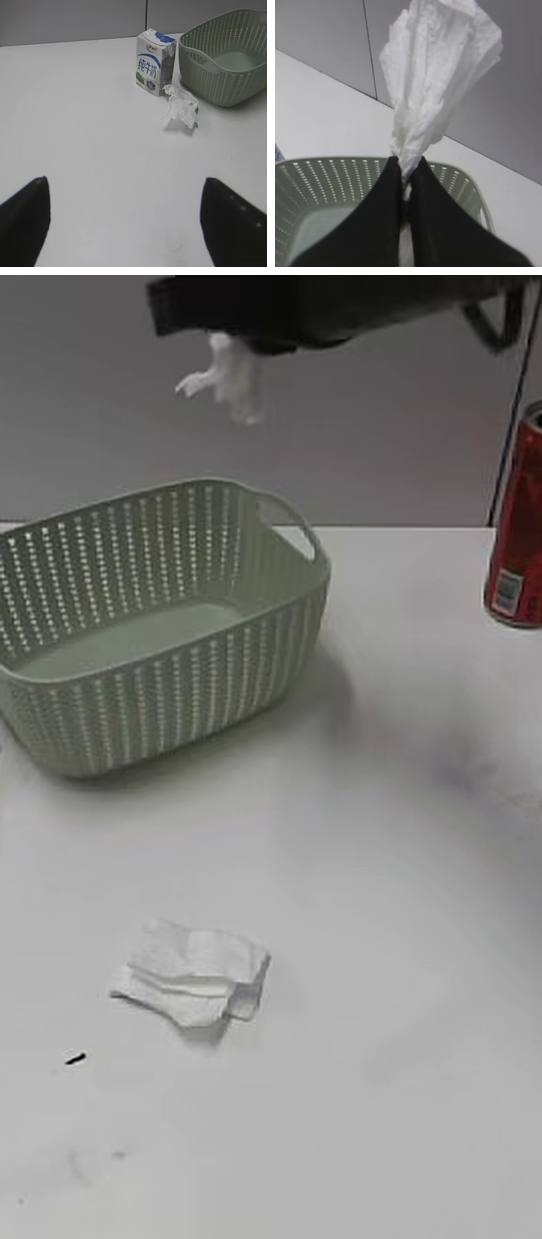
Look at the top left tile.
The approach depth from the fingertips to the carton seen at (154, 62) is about 0.40 metres.
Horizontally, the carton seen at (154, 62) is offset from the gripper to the right.
